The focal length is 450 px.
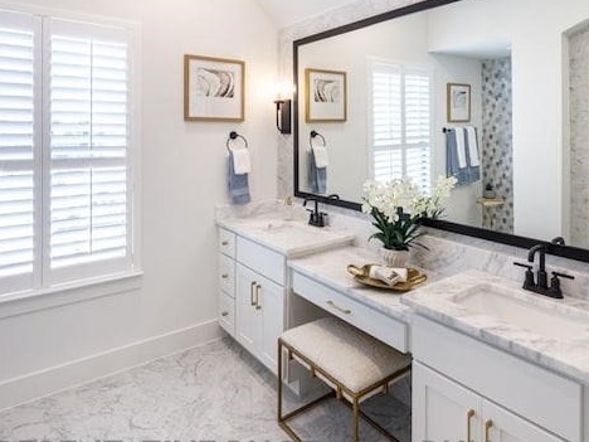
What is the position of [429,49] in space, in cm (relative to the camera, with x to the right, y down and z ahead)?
(65, -82, 211)

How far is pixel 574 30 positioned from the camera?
1557 mm

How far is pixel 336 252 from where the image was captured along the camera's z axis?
2528 mm

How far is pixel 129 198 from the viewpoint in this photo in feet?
8.95

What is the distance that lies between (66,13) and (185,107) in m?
0.81

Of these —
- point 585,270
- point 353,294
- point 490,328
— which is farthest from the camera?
point 353,294

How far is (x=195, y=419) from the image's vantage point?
234 centimetres

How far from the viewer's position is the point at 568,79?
158 centimetres

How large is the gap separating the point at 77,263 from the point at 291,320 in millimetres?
1280

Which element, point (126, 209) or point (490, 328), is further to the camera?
point (126, 209)

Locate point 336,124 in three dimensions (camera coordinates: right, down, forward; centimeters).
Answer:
(26, -60, 277)

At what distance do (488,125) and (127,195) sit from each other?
204 centimetres

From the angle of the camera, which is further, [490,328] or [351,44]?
[351,44]

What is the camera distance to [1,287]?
2.38 m

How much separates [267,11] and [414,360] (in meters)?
2.62

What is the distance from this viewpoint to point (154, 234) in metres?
2.88

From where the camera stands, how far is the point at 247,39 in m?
3.13

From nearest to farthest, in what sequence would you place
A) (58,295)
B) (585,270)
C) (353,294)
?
(585,270) → (353,294) → (58,295)

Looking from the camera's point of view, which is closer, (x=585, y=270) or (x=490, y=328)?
(x=490, y=328)

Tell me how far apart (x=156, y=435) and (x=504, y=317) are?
173 centimetres

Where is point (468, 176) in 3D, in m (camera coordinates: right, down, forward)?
(0.78, -0.20, 1.97)

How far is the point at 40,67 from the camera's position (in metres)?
2.36

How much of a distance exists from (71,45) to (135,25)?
40cm
